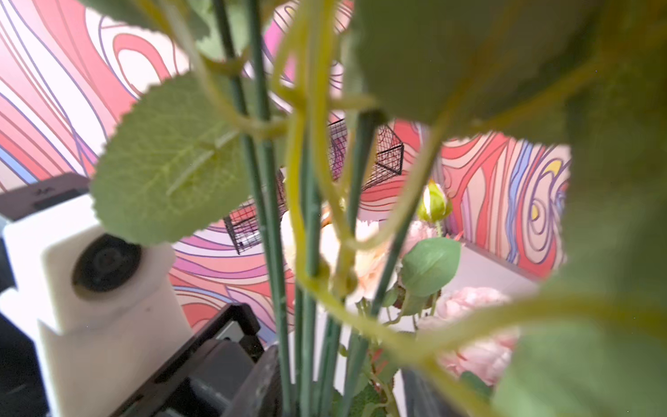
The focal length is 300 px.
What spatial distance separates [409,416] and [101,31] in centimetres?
66.2

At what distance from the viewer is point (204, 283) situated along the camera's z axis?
2.212ft

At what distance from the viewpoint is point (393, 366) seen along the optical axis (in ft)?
0.722

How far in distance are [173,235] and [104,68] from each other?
58.0 cm

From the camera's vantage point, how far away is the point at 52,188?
96 millimetres

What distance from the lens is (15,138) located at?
49.1 cm

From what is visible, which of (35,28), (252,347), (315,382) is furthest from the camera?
(35,28)

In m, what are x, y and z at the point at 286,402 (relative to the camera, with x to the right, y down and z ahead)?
(-0.012, 0.046, 0.081)

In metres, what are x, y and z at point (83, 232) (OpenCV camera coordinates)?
(-0.069, 0.006, 0.085)

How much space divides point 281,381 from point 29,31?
666 millimetres

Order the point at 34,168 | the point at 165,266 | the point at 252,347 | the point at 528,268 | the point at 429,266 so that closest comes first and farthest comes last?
the point at 165,266, the point at 252,347, the point at 429,266, the point at 34,168, the point at 528,268

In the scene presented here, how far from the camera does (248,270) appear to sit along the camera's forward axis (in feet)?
2.324

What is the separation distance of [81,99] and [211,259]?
0.357m

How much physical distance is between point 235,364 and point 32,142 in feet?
1.994

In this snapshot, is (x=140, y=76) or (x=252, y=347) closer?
(x=252, y=347)

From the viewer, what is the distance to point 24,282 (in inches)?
3.27

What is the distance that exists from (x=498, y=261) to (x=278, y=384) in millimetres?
779

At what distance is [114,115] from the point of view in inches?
20.80

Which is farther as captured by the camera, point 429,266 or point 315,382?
point 429,266

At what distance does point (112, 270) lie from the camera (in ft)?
0.326

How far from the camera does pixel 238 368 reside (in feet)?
0.417

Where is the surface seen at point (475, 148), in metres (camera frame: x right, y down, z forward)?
(0.339, -0.135, 0.693)
